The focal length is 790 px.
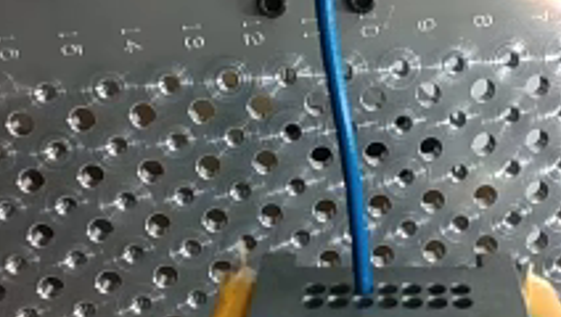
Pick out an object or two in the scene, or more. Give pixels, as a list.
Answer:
- blue cable (340,85)
- grey connector (390,313)

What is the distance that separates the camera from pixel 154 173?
292 millimetres

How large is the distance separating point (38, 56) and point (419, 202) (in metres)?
0.140

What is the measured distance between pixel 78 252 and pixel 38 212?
0.020 metres

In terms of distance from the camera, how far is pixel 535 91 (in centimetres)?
28.3

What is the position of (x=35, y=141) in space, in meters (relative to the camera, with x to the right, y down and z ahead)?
(-0.083, -0.006, 0.285)

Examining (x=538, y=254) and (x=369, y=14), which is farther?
(x=538, y=254)

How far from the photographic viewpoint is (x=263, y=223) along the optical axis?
0.961 ft

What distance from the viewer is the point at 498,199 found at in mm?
291

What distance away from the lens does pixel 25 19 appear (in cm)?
27.5

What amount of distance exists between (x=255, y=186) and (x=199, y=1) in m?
0.067

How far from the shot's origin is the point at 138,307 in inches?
11.88

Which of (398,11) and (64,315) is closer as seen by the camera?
(398,11)

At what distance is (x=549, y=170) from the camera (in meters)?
0.288

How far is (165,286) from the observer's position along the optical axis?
0.979 ft

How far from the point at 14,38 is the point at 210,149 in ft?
0.237

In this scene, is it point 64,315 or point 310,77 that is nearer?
point 310,77

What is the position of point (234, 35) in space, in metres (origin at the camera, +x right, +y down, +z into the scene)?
(-0.015, -0.042, 0.276)
